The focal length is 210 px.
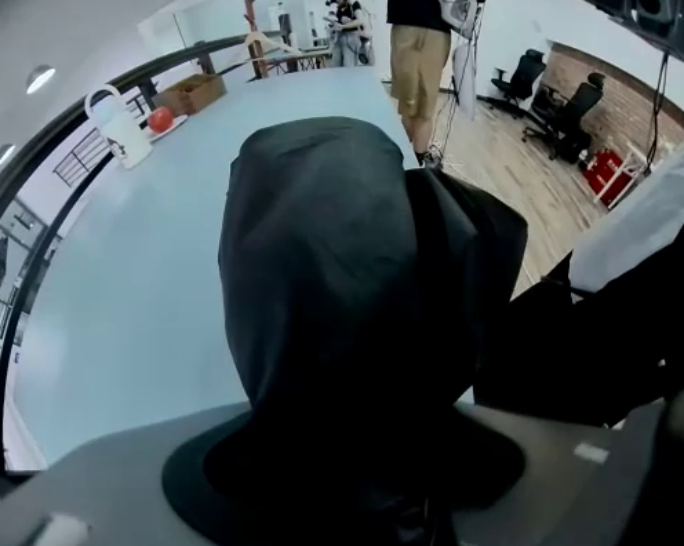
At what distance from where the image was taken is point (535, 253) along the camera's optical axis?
1233 millimetres

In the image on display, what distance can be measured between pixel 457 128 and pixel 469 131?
0.159 m

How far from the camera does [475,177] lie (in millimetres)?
1551

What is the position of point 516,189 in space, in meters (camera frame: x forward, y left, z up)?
(1.520, -1.575, 0.811)

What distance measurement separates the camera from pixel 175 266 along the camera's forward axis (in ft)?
0.546

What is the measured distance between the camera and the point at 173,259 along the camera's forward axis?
6.72 inches

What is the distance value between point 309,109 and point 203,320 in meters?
0.358

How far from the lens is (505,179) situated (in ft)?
5.145

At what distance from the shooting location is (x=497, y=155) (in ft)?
5.711

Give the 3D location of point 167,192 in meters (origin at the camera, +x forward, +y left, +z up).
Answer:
(0.231, 0.235, 0.115)

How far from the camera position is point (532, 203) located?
4.768 ft

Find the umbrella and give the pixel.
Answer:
[326, 292]

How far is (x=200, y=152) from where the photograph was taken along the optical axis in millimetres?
274
